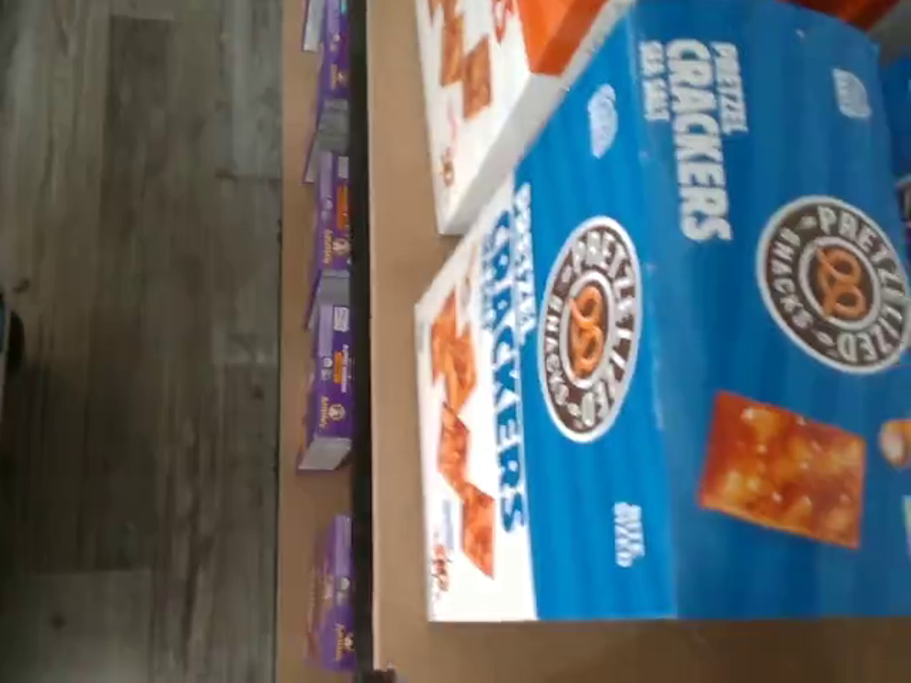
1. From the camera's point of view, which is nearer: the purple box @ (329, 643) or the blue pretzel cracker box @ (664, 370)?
the blue pretzel cracker box
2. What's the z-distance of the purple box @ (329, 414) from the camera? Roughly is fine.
33 in
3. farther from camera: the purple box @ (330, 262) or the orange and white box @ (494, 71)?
the purple box
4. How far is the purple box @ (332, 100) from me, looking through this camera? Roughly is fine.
37 in
